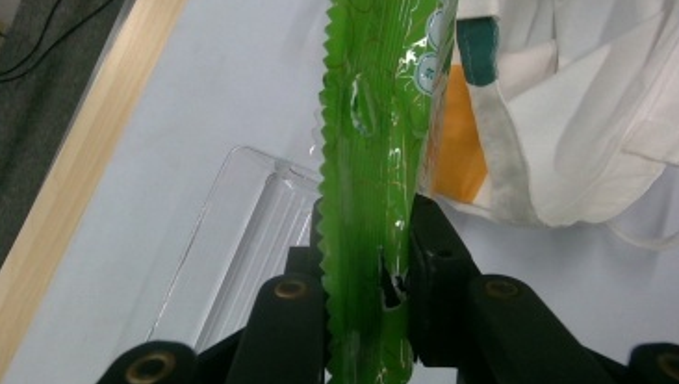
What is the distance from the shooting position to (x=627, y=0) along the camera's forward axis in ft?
1.036

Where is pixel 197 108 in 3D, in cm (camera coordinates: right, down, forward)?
(-13.1, -7.7, 36.9)

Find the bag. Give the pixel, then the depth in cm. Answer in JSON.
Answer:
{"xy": [589, 97], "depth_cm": 30.0}

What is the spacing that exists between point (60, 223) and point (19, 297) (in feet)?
0.271

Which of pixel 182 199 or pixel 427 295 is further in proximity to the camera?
pixel 182 199

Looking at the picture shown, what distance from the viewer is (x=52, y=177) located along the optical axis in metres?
0.395

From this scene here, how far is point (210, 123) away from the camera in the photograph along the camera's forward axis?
1.196 feet

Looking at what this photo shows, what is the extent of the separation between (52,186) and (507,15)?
45.2 centimetres

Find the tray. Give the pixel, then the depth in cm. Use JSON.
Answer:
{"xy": [245, 229], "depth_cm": 33.8}

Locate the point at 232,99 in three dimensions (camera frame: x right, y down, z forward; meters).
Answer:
(-0.097, -0.084, 0.366)

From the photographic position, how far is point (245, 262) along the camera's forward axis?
33.3cm

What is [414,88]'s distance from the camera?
94 millimetres

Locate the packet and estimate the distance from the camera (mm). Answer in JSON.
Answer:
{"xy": [375, 164], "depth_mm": 87}

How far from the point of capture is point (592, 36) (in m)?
0.309

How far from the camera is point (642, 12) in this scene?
1.027ft

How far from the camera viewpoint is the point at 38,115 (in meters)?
1.199

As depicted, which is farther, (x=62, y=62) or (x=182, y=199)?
(x=62, y=62)

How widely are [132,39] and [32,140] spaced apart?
1.055 metres

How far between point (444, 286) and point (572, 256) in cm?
28.2
